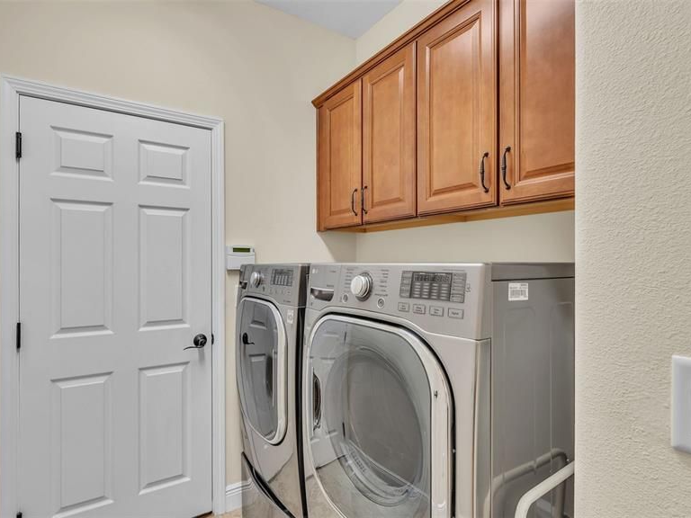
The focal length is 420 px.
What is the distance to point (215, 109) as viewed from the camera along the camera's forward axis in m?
2.20

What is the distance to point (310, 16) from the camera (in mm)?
2462

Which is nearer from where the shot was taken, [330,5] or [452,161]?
[452,161]

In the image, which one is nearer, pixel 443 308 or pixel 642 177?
pixel 642 177

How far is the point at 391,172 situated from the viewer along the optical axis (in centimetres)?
201

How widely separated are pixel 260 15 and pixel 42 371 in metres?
2.11

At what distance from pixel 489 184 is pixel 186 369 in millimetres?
1661

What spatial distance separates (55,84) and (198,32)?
748 millimetres

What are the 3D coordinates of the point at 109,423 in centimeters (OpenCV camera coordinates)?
(-109, 76, 189)

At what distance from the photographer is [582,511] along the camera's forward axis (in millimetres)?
603

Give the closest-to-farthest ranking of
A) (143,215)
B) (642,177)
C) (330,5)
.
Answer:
(642,177) < (143,215) < (330,5)

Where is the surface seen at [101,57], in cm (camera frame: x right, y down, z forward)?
(-113, -94, 189)

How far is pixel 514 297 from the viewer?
3.37 feet

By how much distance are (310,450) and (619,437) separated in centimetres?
110

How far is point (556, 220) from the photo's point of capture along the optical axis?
1686mm

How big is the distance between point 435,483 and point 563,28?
136 centimetres

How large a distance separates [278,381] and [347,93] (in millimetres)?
1549

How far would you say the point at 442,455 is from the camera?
3.29ft

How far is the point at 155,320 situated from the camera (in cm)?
201

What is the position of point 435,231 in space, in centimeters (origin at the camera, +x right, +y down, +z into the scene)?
(47, -14, 224)

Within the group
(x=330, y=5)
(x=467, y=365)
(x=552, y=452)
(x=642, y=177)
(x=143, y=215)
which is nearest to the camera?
(x=642, y=177)

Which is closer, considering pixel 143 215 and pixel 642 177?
pixel 642 177

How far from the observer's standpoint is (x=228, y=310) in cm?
221
